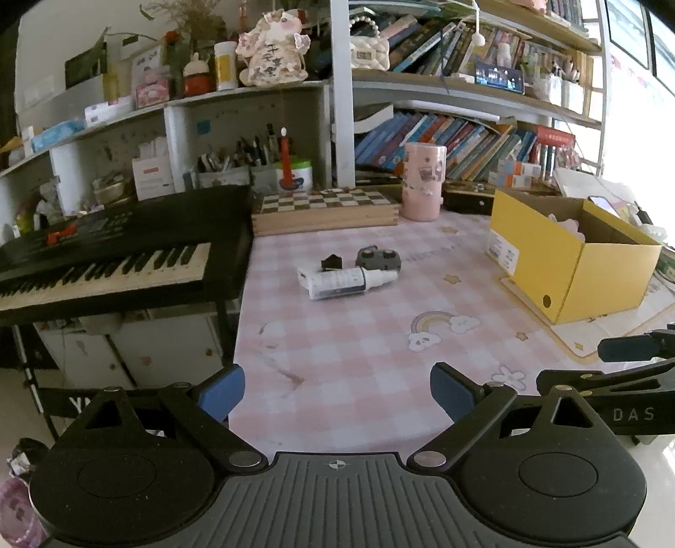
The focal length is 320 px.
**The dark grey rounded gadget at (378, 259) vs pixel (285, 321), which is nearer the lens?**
pixel (285, 321)

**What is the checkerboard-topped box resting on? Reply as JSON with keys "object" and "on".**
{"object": "checkerboard-topped box", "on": "table"}

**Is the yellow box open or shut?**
open

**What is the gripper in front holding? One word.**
Nothing

